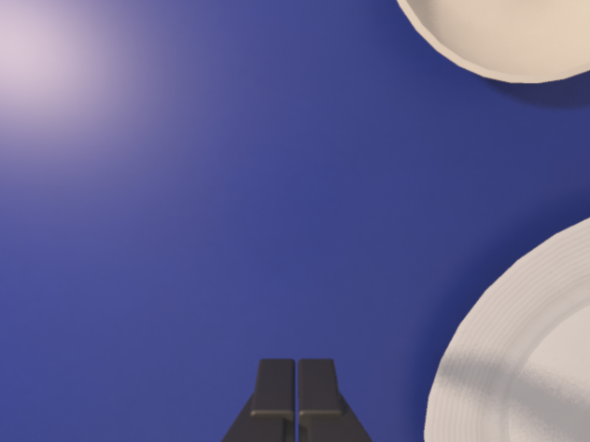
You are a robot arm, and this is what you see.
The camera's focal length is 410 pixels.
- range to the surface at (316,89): 19cm.
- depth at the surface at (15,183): 20cm.
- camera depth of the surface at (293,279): 21cm.
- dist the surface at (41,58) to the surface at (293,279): 16cm.
